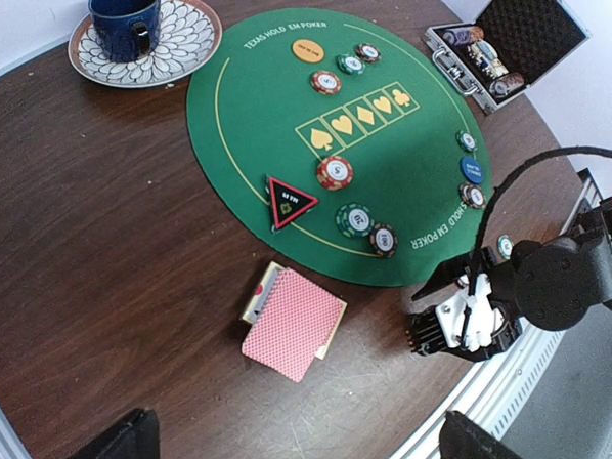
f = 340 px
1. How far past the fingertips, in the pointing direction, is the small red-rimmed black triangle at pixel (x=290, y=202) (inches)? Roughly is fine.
12 inches forward.
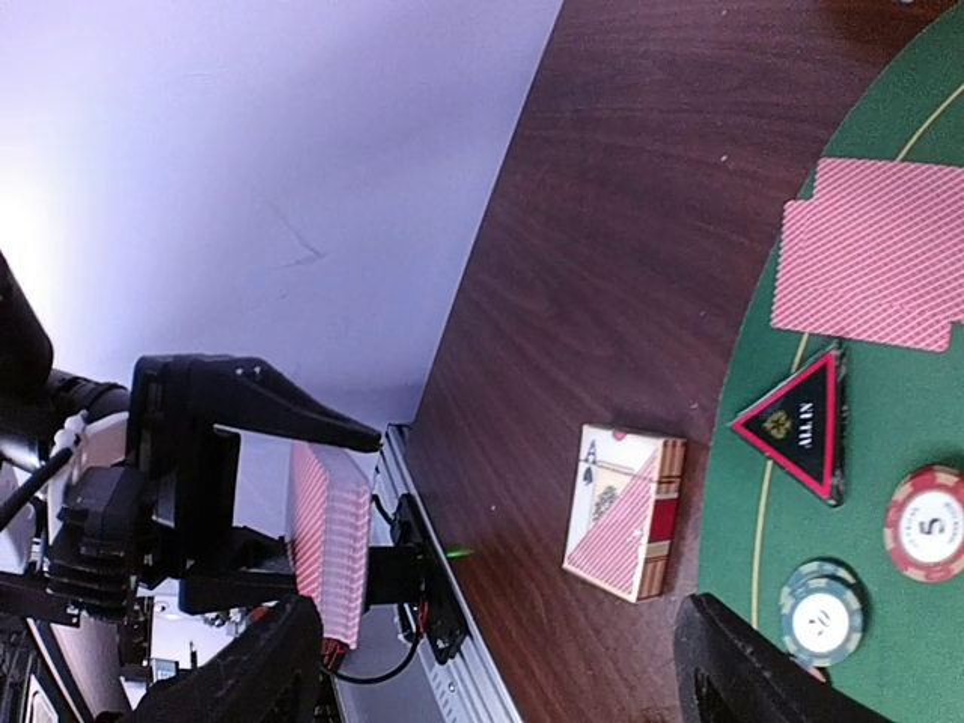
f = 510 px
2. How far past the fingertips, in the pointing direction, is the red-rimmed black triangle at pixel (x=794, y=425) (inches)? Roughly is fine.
4 inches forward.
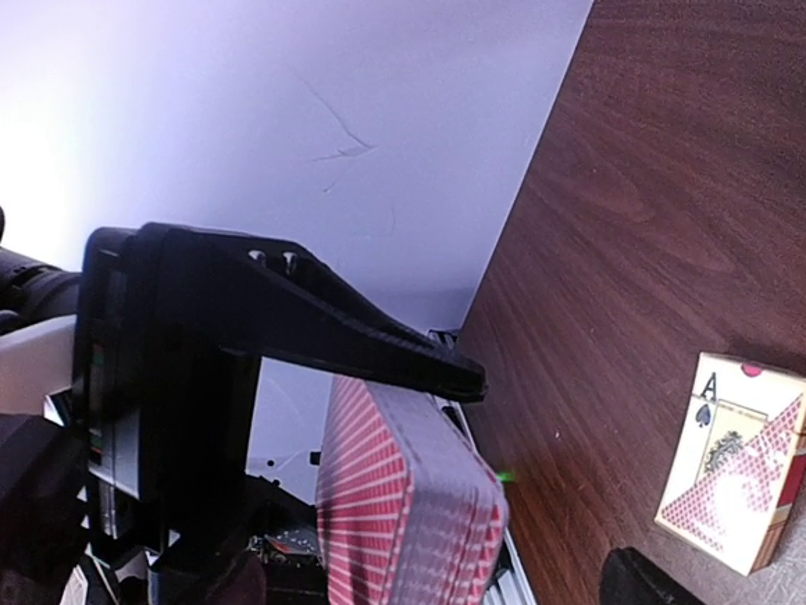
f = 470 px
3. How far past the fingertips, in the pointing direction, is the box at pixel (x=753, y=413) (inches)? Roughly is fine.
3 inches forward.
